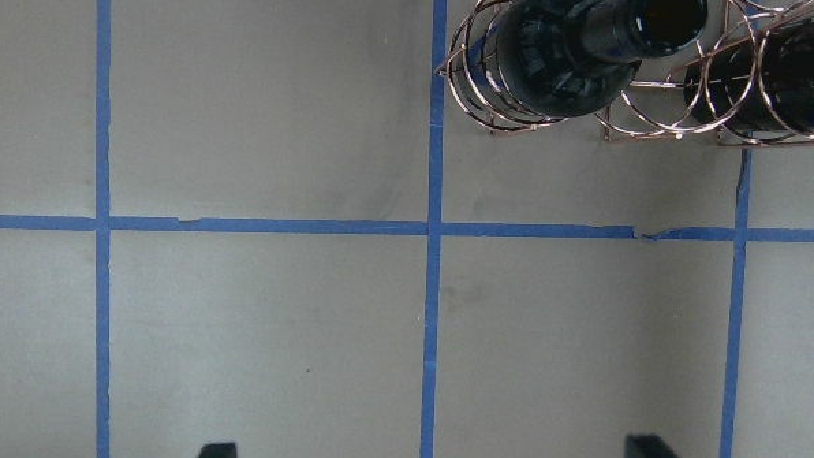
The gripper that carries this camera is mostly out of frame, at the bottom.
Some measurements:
teleop check: sideways distance from claw to the wine bottle near (566, 47) in mm? Roughly is fine.
right: 71

What's the forward offset of the wine bottle near (566, 47) from the fingertips along the tool axis in mm? Roughly is fine.
135

Give the vertical distance between the gripper's pointing direction and the wine bottle near (566, 47) in the hand-mounted camera view. Give it in mm. Roughly is fine.
up: 124

